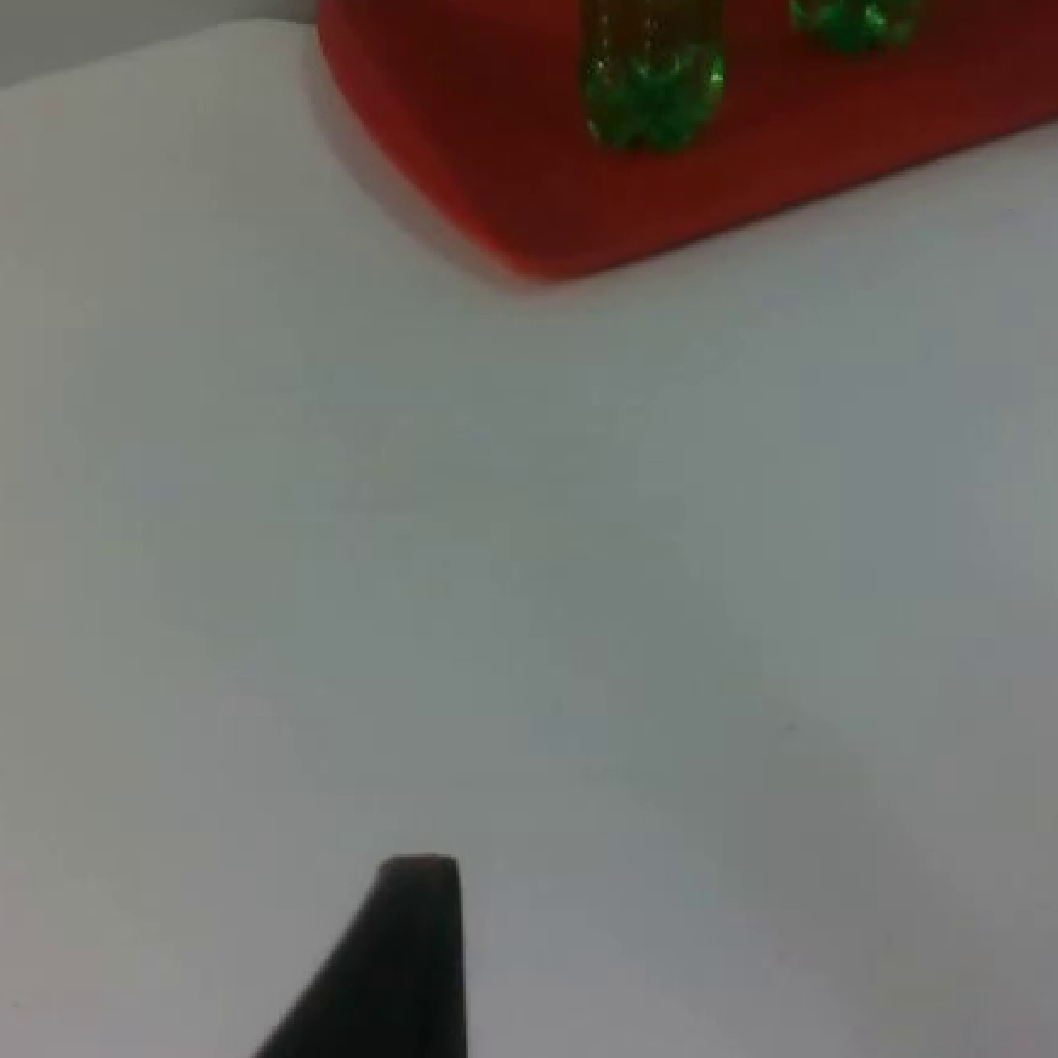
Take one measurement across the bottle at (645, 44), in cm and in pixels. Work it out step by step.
True span ≈ 5.8 cm
Opposite edges: (583, 44), (721, 44)
Span in the image = 721 - 583 = 138 px
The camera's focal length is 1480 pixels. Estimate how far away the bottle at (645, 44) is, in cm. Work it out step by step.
Depth = focal length × true span / span in the image = 1480 × 5.8 / 138 = 62.2 cm
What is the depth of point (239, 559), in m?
0.521
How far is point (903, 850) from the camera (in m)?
0.435
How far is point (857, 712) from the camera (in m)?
0.466
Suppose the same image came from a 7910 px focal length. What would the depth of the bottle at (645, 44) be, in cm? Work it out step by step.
Depth = focal length × true span / span in the image = 7910 × 5.8 / 138 = 332.4 cm
